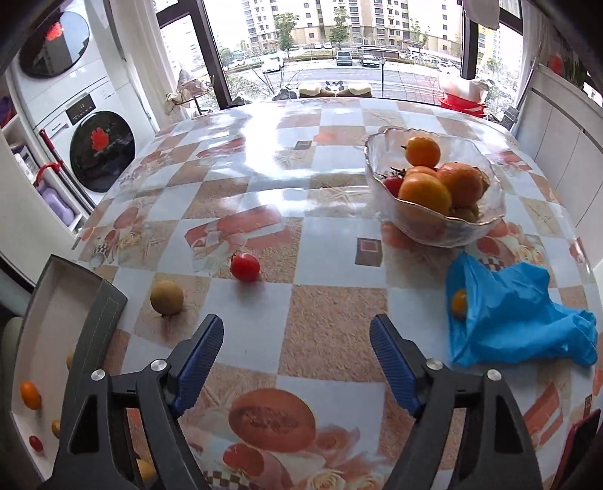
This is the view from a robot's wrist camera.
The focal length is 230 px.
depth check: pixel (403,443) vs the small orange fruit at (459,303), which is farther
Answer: the small orange fruit at (459,303)
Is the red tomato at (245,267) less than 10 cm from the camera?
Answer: no
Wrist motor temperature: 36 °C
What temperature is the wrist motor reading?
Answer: The wrist motor is reading 36 °C.
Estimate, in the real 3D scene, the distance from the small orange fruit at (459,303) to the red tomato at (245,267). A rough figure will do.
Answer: 15 cm
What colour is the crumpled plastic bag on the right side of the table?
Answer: The crumpled plastic bag is blue.
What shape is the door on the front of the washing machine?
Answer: Round
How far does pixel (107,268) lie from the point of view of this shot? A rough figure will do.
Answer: 21 cm
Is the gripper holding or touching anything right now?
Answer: Nothing, it's empty
